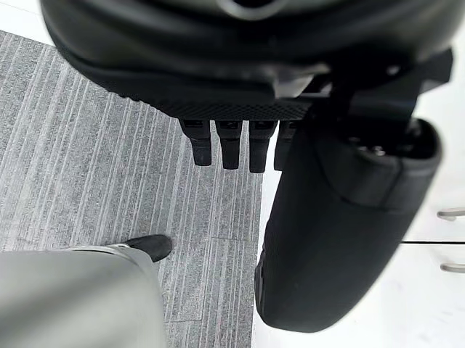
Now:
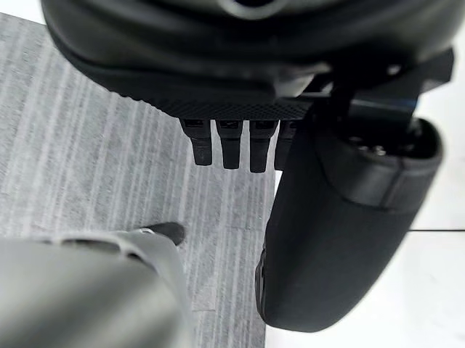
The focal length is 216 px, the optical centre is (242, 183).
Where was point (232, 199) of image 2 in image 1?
[219, 210]
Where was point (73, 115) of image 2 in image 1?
[63, 129]
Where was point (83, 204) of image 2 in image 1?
[70, 216]
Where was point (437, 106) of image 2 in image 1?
hidden
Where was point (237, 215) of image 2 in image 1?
[224, 226]
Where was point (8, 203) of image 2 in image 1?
out of view
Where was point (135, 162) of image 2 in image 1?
[124, 175]
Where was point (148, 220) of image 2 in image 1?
[136, 231]
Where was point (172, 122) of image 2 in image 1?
[162, 137]
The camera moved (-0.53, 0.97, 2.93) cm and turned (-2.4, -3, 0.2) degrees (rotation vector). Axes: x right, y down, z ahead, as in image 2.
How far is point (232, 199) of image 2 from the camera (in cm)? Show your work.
In image 1: (219, 210)
Lens distortion: small
Without the rotation = (219, 210) rotated by (2.4, 3, -0.2) degrees = (231, 201)
Parallax in y = 201 − 199 = 2 px, too small to triangulate
Estimated depth ≈ 62.2 cm
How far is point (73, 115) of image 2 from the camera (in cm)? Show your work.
In image 1: (63, 129)
Lens distortion: small
Without the rotation = (63, 129) rotated by (2.4, 3, -0.2) degrees = (79, 122)
Parallax in y = 122 − 115 = 7 px, too small to triangulate
Estimated depth ≈ 51.9 cm
